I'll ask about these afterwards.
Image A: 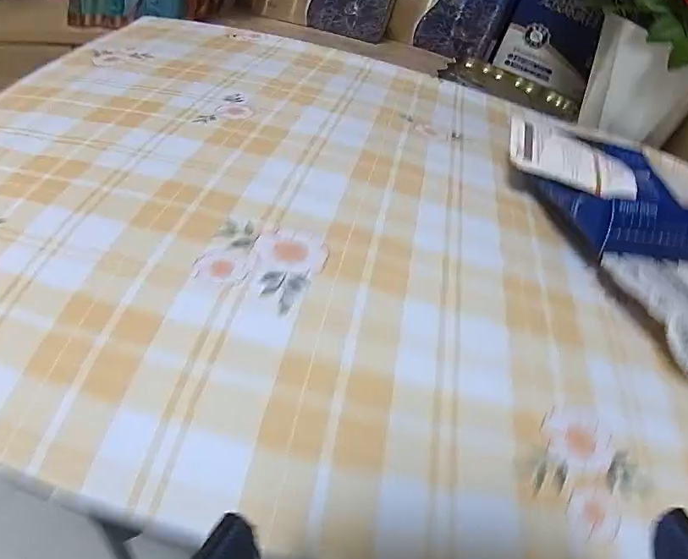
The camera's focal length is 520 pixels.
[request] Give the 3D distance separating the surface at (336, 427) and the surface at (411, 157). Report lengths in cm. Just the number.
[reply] 25.2
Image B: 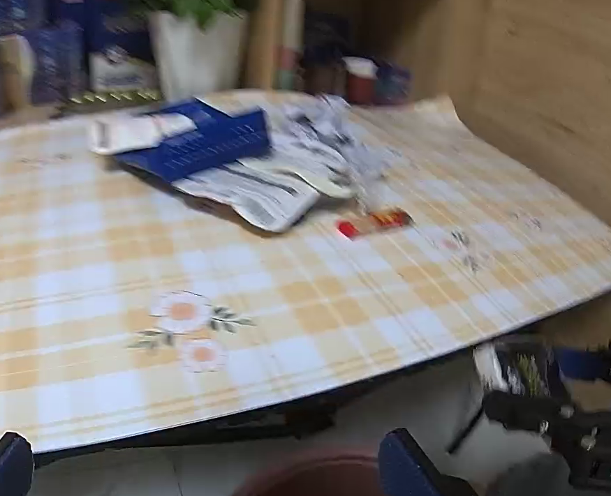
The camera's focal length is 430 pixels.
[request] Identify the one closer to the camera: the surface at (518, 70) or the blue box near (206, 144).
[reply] blue box near (206, 144)
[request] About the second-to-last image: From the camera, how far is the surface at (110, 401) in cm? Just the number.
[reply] 18.4
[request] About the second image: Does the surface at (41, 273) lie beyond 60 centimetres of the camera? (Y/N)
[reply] N
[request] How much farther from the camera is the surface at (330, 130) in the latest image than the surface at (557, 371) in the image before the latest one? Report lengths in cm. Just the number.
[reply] 22.4
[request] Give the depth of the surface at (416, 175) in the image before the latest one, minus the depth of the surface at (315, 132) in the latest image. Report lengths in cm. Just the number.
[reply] -11.2
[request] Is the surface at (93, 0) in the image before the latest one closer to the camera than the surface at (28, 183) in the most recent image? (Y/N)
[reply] N
